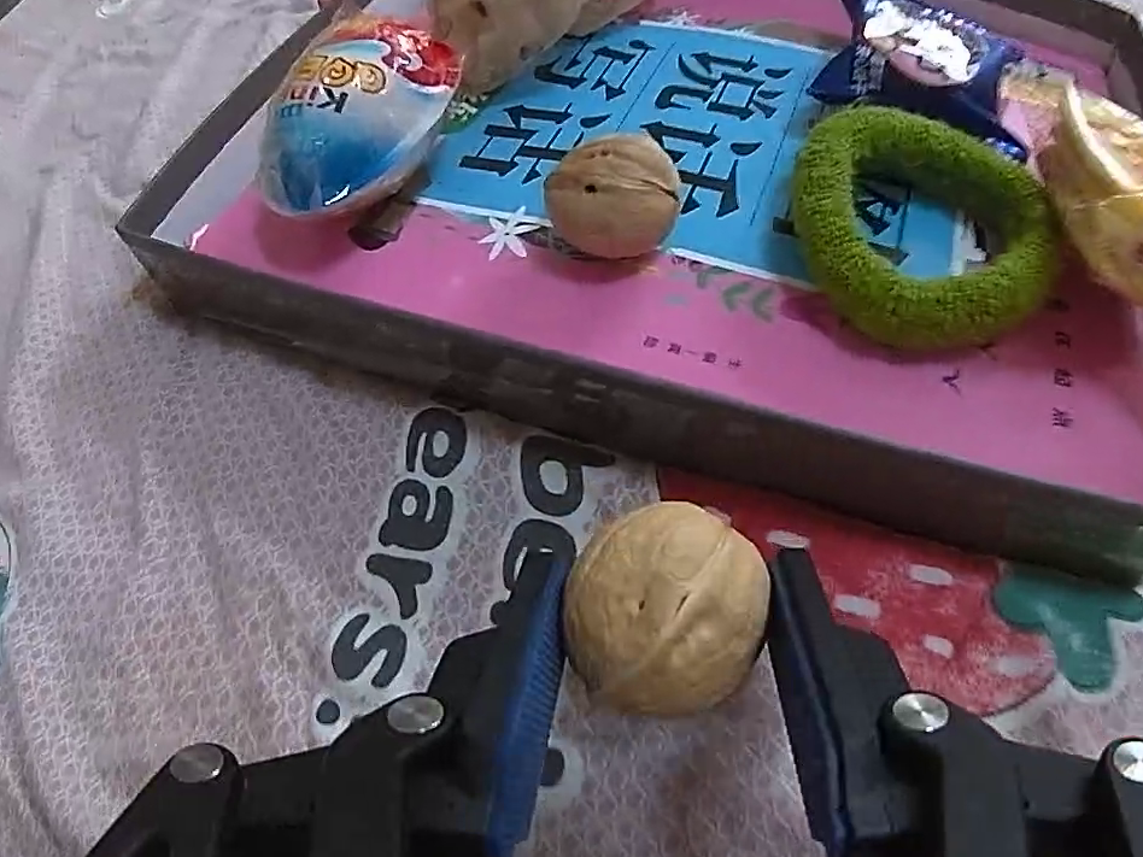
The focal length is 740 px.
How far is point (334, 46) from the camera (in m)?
0.177
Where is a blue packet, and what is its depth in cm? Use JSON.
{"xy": [924, 53], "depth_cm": 20.7}
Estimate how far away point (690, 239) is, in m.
0.199
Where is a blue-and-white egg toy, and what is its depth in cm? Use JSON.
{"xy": [359, 117], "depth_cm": 17.5}
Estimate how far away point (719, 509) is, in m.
0.159
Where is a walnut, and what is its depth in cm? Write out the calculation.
Pixel: (667, 633)
Edge pixels: (563, 609), (769, 609)
Size in pixels = 769 - 563 = 206 px
Physical size ≈ 3.1 cm
Depth = focal length × physical size / size in pixels = 740 × 3.1 / 206 = 11.1 cm
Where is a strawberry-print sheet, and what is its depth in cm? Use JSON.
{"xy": [75, 445], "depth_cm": 16.4}
